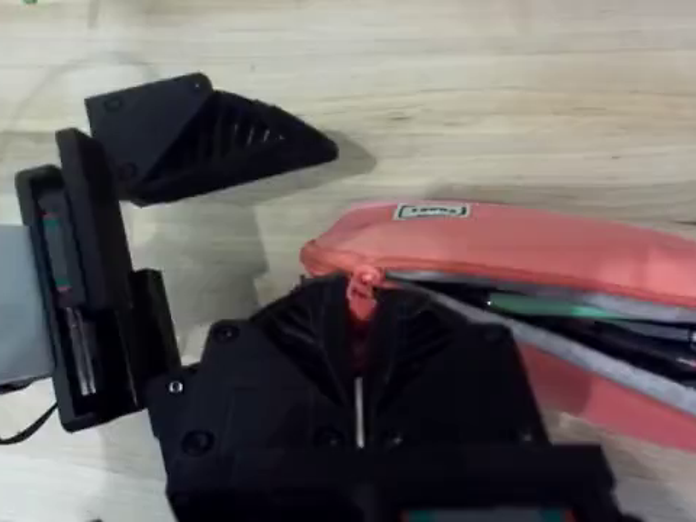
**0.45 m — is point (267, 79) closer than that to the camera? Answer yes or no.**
Yes.

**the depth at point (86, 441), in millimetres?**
364 mm.

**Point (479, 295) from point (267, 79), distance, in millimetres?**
210 mm.

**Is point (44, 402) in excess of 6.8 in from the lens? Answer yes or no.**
Yes.

